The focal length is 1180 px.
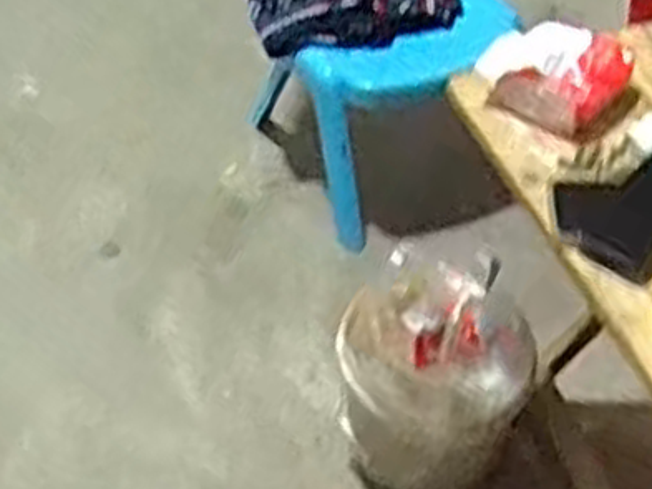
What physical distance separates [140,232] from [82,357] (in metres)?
0.261

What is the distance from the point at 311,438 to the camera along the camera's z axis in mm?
1616

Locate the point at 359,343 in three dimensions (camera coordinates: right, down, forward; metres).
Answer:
(0.042, 0.126, 1.487)

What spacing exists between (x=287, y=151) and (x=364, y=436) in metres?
0.655

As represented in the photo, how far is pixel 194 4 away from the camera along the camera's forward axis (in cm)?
224.6

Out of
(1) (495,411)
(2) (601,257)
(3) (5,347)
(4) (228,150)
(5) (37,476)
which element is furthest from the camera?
(4) (228,150)

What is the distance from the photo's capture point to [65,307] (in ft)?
5.956

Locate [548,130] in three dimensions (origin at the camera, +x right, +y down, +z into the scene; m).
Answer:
(0.233, -0.120, 1.242)

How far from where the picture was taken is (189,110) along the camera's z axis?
2074 mm

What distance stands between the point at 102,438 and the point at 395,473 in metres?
0.421

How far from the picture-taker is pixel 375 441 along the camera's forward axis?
149.7 centimetres

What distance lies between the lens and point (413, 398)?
1441 mm

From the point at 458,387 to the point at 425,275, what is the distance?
180 mm

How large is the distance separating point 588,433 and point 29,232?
3.076 ft

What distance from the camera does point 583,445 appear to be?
5.650 ft

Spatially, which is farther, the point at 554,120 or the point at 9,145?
the point at 9,145

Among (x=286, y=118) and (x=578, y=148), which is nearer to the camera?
(x=578, y=148)

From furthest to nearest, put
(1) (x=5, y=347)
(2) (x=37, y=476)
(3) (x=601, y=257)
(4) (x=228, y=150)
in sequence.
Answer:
(4) (x=228, y=150) > (1) (x=5, y=347) > (2) (x=37, y=476) > (3) (x=601, y=257)

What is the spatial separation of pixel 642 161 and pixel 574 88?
105mm

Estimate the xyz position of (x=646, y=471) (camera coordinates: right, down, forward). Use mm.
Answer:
(459, 326, 1688)

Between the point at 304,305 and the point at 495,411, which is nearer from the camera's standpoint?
the point at 495,411

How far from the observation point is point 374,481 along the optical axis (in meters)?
1.542

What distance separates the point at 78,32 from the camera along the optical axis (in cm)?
223.9
